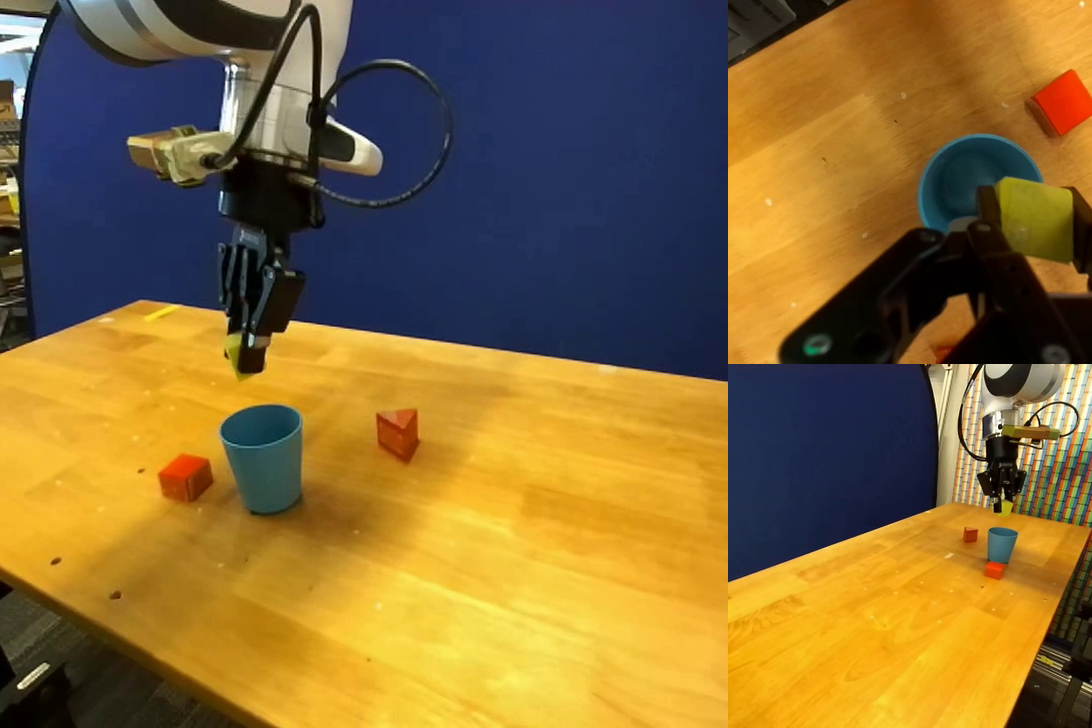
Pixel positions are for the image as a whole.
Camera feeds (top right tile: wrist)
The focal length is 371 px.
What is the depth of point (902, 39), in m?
0.322
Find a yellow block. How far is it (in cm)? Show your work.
Location: (1039, 229)
Edges: (1034, 181), (1034, 257)
Apparent size = 257 - 181 = 76 px
Physical size ≈ 3.1 cm
Distance from the camera = focal length × physical size / apparent size = 371 × 3.1 / 76 = 15.1 cm
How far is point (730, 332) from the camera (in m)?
0.332
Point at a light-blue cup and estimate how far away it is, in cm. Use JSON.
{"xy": [950, 184], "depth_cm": 30.9}
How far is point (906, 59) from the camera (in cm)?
32.3
